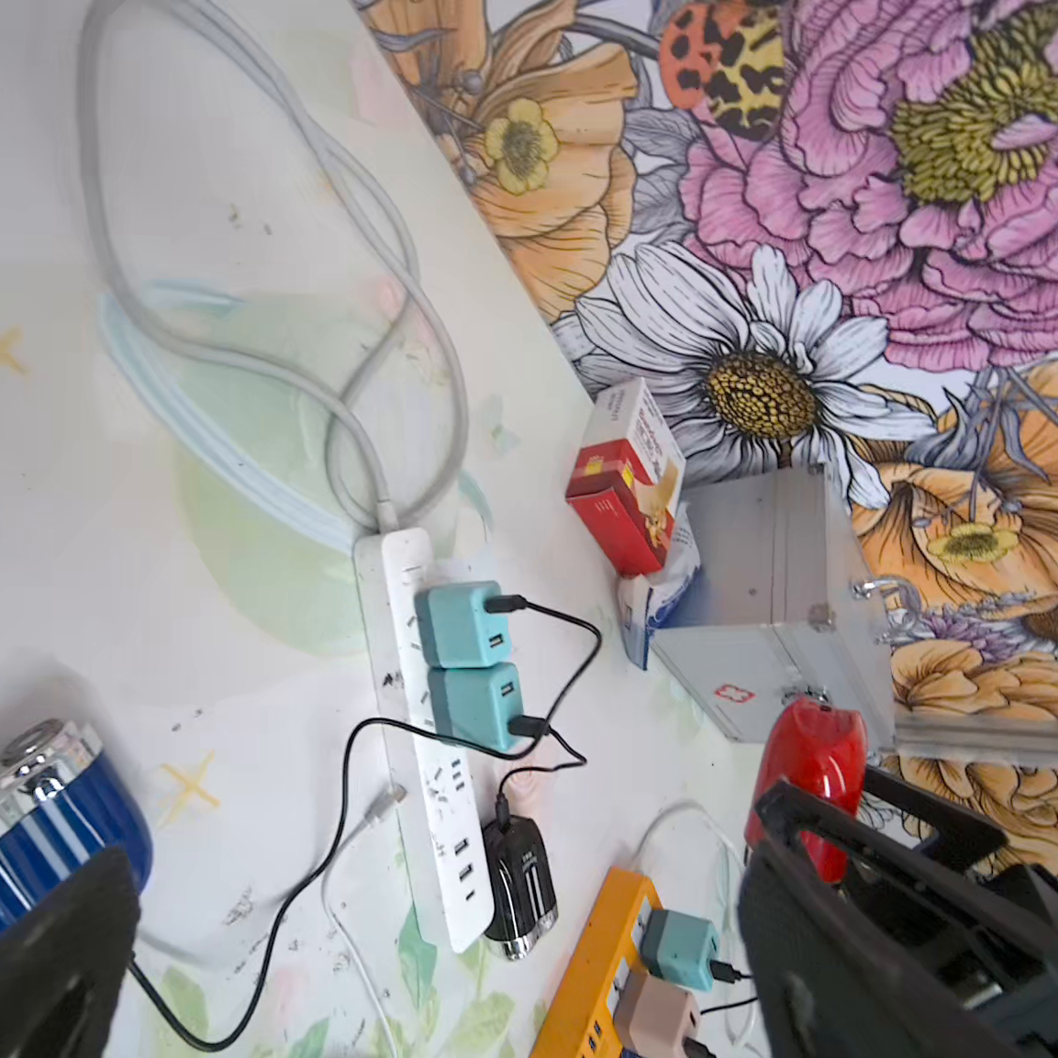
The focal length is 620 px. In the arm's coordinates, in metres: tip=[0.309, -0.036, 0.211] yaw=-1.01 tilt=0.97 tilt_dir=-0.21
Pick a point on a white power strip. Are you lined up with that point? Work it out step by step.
White power strip: at (394, 560)
Spot straight below the gripper: (86, 747)
Offset right in the picture ≈ 0.150 m
Offset up in the picture ≈ 0.078 m
Picture right, in the arm's axes = (cos(yaw), sin(yaw)) = (cos(-1.01), sin(-1.01)) = (0.532, -0.847)
Picture up, in the arm's axes = (-sin(yaw), cos(yaw)) = (0.847, 0.532)
Move = offset right × picture right + offset up × picture up = 0.150 × (0.532, -0.847) + 0.078 × (0.847, 0.532) = (0.146, -0.086) m
Goal = tip + move = (0.309, -0.036) + (0.146, -0.086) = (0.455, -0.122) m
Distance to move = √(0.146² + (-0.086)²) = 0.169 m
Lined up (within 0.02 m)? 0.169 ≥ 0.02, so no
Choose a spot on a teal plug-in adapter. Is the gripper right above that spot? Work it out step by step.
Teal plug-in adapter: at (467, 640)
Spot straight below the gripper: (86, 747)
Offset right in the picture ≈ 0.170 m
Offset up in the picture ≈ 0.036 m
Picture right, in the arm's axes = (cos(yaw), sin(yaw)) = (cos(-1.01), sin(-1.01)) = (0.532, -0.847)
Picture up, in the arm's axes = (-sin(yaw), cos(yaw)) = (0.847, 0.532)
Move = offset right × picture right + offset up × picture up = 0.170 × (0.532, -0.847) + 0.036 × (0.847, 0.532) = (0.121, -0.125) m
Goal = tip + move = (0.309, -0.036) + (0.121, -0.125) = (0.430, -0.161) m
Distance to move = √(0.121² + (-0.125)²) = 0.174 m
Lined up (within 0.02 m)? 0.174 ≥ 0.02, so no
